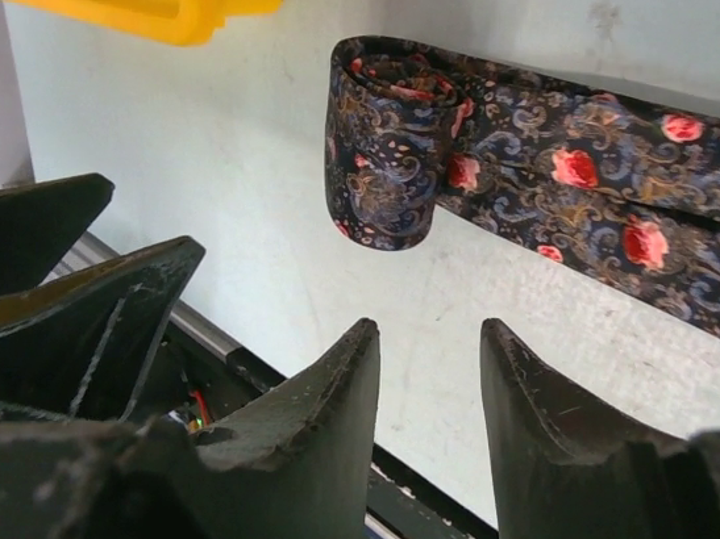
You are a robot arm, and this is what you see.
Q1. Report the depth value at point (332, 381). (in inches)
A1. roughly 4.0 in

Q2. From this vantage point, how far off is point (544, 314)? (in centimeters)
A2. roughly 24.7 cm

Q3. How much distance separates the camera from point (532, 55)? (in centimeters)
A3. roughly 21.3 cm

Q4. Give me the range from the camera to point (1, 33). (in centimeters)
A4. roughly 57.6 cm

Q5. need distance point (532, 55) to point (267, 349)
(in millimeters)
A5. roughly 273 mm

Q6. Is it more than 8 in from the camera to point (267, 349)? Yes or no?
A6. yes

